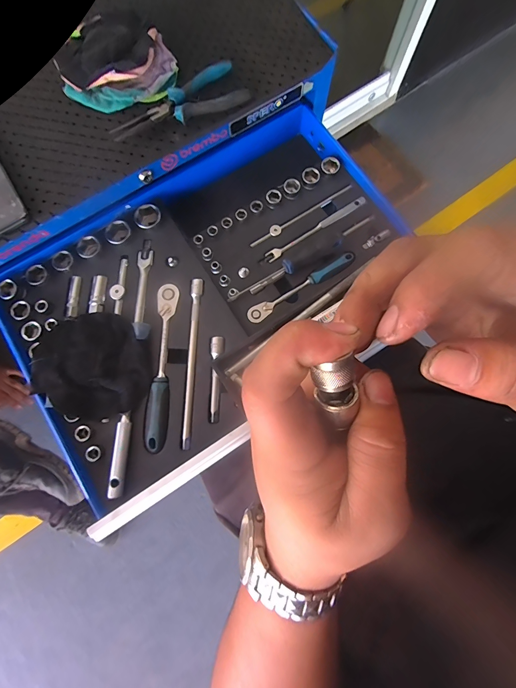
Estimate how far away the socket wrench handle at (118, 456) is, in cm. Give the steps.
Edges: (125, 414), (113, 499)
Physical size across the line of sight ≈ 11.6 cm
Size in pixels = √((125 − 113)² + (499 − 414)²) = 86 px
Focal length ≈ 310 px
Distance = focal length × physical size / size in pixels = 310 × 11.6 / 86 = 41.8 cm
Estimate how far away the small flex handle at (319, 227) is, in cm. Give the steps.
Edges: (264, 260), (365, 199)
Physical size across the line of sight ≈ 18.7 cm
Size in pixels = √((365 − 264)² + (260 − 199)²) = 118 px
Distance = focal length × physical size / size in pixels = 310 × 18.7 / 118 = 49.1 cm
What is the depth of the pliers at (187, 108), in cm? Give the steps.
Edges: (118, 140), (240, 89)
Physical size across the line of sight ≈ 18.3 cm
Size in pixels = √((240 − 118)² + (140 − 89)²) = 132 px
Distance = focal length × physical size / size in pixels = 310 × 18.3 / 132 = 43.0 cm
